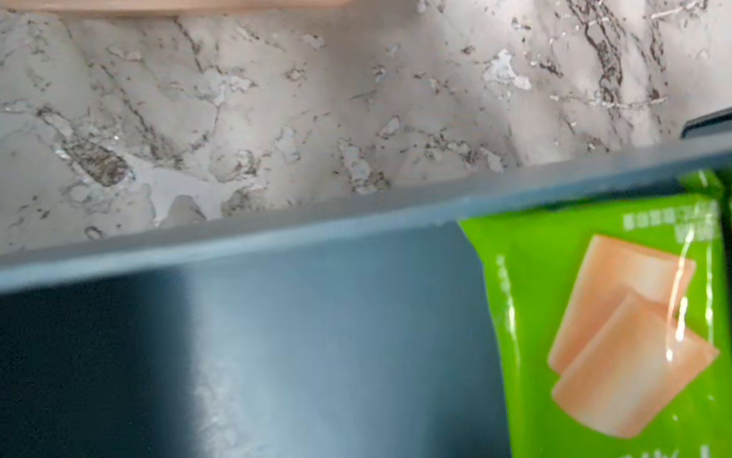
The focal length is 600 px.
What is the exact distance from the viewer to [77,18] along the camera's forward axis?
201 mm

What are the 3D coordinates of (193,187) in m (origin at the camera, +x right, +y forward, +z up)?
(-0.046, 0.200, 0.012)

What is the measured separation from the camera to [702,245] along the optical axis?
95 mm

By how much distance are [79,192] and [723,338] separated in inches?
7.08

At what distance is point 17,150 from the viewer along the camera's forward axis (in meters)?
0.206

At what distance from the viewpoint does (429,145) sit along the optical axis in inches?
7.46

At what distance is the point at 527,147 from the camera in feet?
0.608

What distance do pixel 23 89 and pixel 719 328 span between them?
19.5 cm

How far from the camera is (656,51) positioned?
0.176 metres

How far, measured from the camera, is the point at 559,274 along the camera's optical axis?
10.4 centimetres

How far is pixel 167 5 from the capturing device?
6.96 inches

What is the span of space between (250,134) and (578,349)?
125mm

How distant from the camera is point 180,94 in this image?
0.199m

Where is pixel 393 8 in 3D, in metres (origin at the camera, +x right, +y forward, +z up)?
(0.010, 0.188, 0.063)

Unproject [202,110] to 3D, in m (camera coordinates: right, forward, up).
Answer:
(-0.044, 0.198, 0.033)
